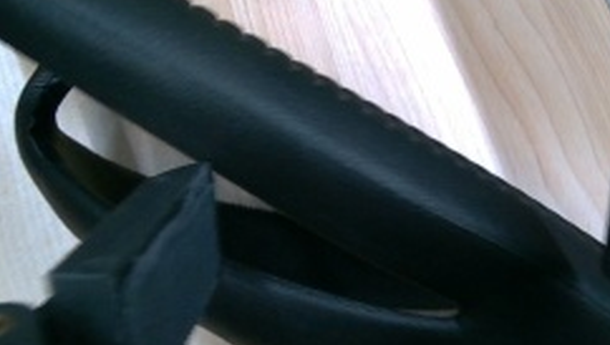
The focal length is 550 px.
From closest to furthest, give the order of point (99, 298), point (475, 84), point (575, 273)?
point (99, 298)
point (575, 273)
point (475, 84)

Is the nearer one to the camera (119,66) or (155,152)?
(119,66)

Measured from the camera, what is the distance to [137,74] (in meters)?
0.102

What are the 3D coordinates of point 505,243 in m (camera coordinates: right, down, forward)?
(0.035, 0.012, 0.093)

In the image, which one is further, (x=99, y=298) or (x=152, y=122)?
(x=152, y=122)

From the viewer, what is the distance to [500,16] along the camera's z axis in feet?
0.733

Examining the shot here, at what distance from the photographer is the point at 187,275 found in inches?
3.15

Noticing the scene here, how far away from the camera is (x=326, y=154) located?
96 millimetres

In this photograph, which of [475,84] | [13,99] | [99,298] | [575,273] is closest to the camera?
[99,298]

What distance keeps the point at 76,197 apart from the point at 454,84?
14.7cm

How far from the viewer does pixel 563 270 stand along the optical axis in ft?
0.301

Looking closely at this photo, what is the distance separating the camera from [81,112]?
19.8 cm

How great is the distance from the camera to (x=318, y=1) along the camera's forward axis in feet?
0.706

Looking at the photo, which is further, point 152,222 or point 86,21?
point 86,21

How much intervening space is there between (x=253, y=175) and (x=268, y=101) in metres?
0.014

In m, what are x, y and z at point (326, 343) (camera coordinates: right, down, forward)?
(0.004, 0.033, 0.107)

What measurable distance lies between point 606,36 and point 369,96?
0.114m

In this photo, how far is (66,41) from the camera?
105 millimetres

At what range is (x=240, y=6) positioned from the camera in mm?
211

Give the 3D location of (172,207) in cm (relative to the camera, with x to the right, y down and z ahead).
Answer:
(-1.8, 0.5, 7.9)

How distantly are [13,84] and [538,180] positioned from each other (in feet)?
0.649

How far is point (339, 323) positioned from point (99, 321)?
0.051 m
